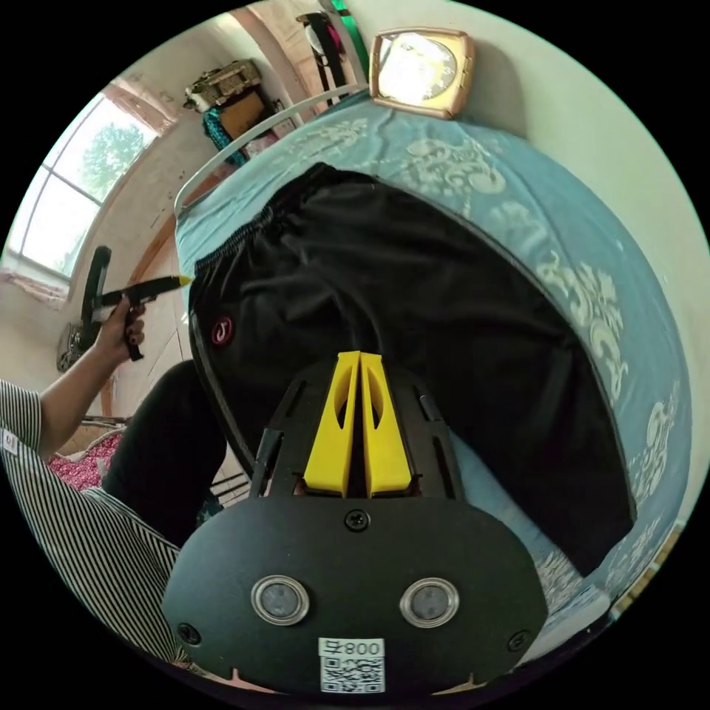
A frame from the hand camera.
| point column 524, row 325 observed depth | 18 cm. |
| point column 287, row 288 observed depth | 25 cm. |
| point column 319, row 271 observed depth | 24 cm. |
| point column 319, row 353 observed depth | 23 cm. |
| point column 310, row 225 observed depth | 27 cm. |
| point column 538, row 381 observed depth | 16 cm. |
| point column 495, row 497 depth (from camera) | 17 cm. |
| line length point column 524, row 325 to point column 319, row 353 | 23 cm. |
